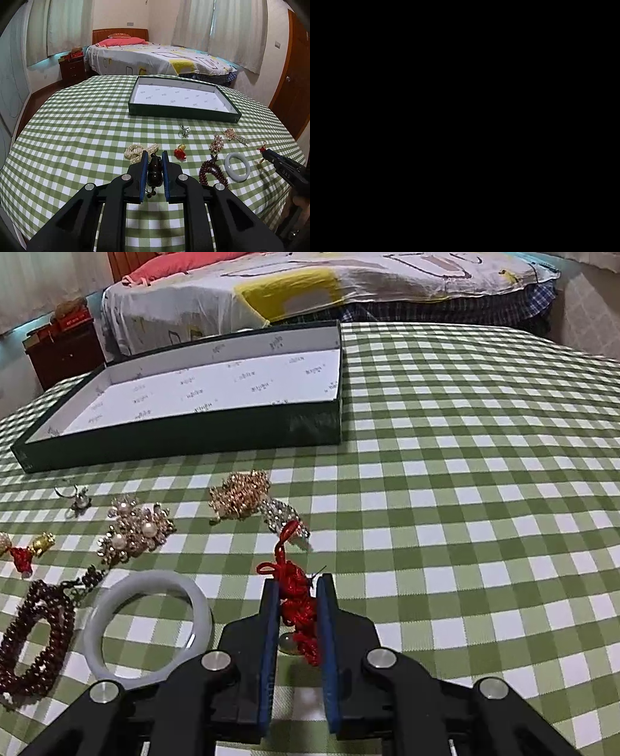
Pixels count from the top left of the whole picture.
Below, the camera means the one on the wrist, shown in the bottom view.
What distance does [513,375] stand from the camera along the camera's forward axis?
32.3 centimetres

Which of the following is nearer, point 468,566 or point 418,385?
point 468,566

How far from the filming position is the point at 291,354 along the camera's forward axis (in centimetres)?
40.2

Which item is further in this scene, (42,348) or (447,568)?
(42,348)

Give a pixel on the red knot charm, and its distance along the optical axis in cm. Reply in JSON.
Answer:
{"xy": [297, 607], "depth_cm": 11.5}

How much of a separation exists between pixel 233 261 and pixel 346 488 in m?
1.994

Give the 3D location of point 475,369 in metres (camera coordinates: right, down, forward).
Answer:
(0.175, -0.140, 0.336)

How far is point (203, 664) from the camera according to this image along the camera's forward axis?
0.225ft

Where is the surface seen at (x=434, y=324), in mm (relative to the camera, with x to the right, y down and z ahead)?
(208, -295, 531)

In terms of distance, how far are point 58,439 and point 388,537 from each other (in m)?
0.282

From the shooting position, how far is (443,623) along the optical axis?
146 millimetres

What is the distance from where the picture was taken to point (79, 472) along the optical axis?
0.913ft

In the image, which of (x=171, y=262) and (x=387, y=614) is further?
(x=171, y=262)

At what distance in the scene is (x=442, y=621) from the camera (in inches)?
5.76

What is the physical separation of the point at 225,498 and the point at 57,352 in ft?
7.213

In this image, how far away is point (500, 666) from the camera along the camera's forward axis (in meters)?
0.125

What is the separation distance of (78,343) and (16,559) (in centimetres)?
215.0

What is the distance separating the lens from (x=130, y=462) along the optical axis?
0.278 metres
